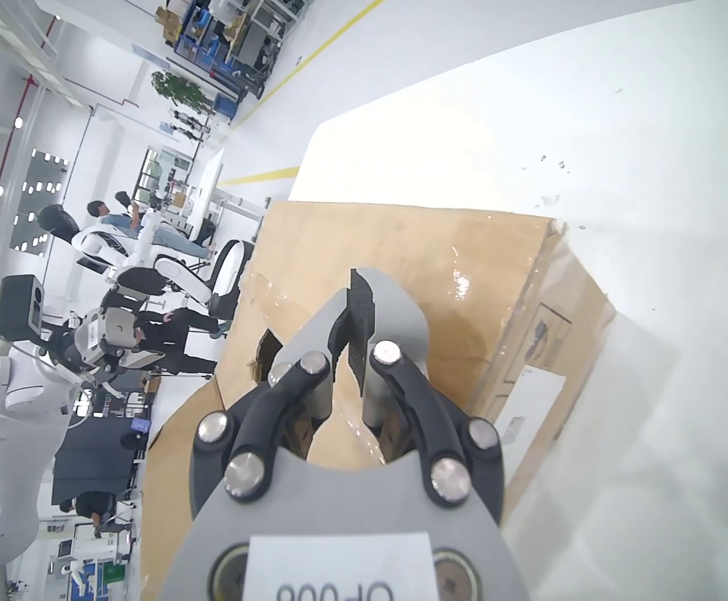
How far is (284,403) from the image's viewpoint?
7.3 cm

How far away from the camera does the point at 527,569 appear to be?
0.18 m

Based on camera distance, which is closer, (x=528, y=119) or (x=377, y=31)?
(x=528, y=119)

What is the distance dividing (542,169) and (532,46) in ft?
0.53

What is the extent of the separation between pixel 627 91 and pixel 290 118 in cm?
319.0

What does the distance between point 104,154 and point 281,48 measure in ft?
13.00

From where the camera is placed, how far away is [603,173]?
0.20 meters

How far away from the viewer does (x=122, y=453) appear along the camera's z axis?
3.79 m

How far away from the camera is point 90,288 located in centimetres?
464.7

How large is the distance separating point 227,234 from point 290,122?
4.737ft

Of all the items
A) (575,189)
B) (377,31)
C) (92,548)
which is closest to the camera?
(575,189)

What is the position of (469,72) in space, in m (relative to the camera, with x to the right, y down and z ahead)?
(0.150, -0.284, 0.338)

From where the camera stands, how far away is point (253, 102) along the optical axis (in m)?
4.32

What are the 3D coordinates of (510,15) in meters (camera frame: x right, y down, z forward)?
(0.651, -1.144, 1.022)

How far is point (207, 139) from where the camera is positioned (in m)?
5.09

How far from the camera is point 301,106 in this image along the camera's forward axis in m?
2.65

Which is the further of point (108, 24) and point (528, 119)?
point (108, 24)

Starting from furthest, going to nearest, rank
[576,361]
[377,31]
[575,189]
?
[377,31] → [575,189] → [576,361]

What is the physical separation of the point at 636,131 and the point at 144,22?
6.18 meters

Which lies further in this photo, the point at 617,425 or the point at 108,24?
the point at 108,24

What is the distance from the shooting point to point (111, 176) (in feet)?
16.38

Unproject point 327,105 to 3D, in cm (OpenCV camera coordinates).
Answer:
(-22.1, -149.9, 216.7)

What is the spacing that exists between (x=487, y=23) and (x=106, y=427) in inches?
226.97
